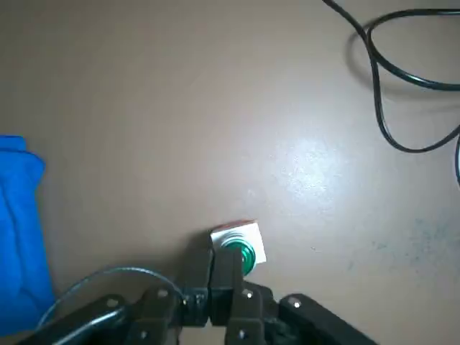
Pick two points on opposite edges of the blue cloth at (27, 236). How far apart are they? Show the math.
Real size ≈ 15.9 cm
Edges: (27, 150), (27, 329)
Size in the image = 329 − 150 = 179 px
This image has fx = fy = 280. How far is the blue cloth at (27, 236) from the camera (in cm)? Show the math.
Depth = focal length × real size ÷ size in the image = 280 × 15.9 ÷ 179 = 24.9 cm
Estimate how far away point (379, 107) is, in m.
0.253
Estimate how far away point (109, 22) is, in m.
0.262
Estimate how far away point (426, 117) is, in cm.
25.2
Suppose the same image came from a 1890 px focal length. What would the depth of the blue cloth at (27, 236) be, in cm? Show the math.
Depth = focal length × real size ÷ size in the image = 1890 × 15.9 ÷ 179 = 167.9 cm
